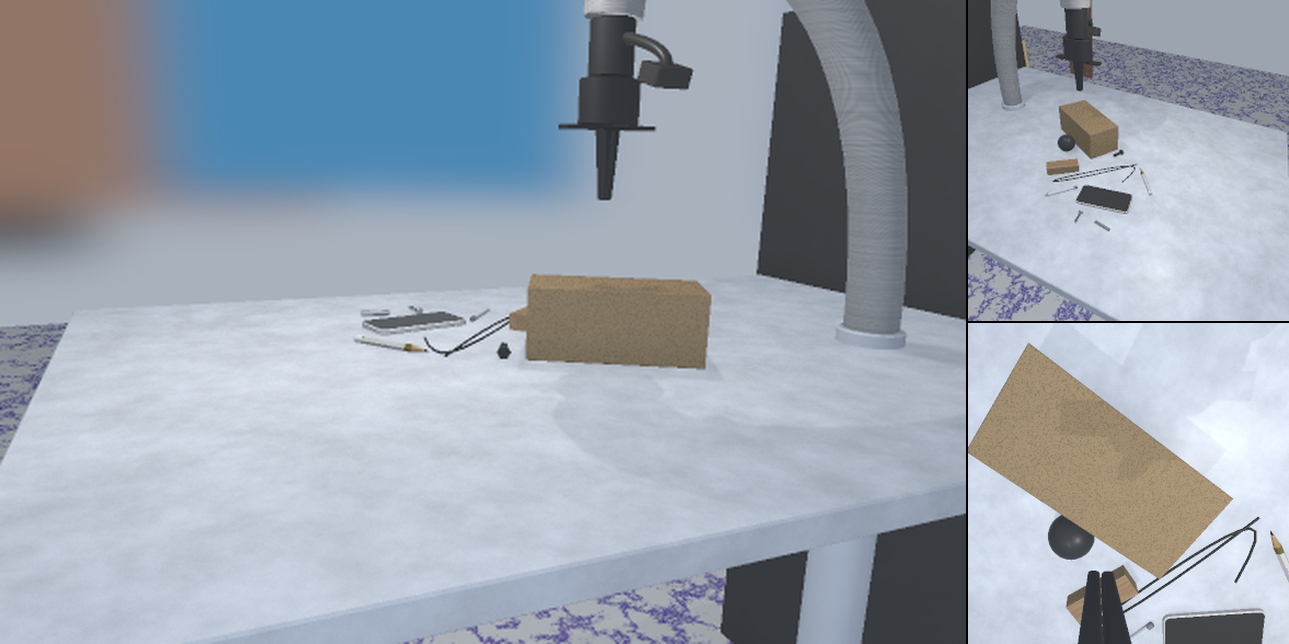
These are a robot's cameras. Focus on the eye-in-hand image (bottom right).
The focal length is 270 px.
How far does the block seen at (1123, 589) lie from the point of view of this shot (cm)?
35.2 cm.
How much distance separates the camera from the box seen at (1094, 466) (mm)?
239 mm.
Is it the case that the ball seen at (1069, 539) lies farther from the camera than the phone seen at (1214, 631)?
No.
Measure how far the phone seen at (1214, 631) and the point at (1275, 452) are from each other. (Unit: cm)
26.0 cm.
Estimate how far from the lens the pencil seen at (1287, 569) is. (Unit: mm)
388 mm.
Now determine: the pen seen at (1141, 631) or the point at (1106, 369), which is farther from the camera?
The pen seen at (1141, 631).
